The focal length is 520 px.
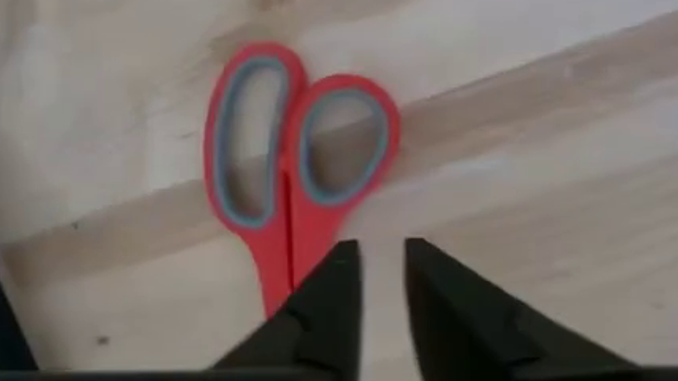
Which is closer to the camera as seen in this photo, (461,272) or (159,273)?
(461,272)

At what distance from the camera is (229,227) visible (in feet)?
0.667

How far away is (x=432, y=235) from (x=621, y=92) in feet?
0.276

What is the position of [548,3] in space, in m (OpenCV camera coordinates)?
(0.073, -0.065, 0.177)

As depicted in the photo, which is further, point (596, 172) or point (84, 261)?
point (84, 261)

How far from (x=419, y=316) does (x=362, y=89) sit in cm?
11.3

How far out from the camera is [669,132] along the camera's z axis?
18.2 cm

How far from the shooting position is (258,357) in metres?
0.061

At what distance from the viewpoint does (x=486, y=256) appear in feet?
0.651

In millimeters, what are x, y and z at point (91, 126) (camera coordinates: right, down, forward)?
(-99, -26, 202)

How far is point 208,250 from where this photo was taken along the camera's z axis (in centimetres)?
20.9

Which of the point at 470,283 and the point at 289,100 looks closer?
the point at 470,283

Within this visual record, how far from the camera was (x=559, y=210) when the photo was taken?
0.192 m

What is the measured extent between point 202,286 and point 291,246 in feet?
0.136

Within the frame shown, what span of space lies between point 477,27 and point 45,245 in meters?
0.194

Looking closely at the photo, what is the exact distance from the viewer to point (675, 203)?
0.616 feet

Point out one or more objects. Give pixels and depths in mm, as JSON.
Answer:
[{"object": "scissors", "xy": [291, 169], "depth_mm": 196}]

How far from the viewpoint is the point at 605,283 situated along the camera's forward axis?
196 millimetres
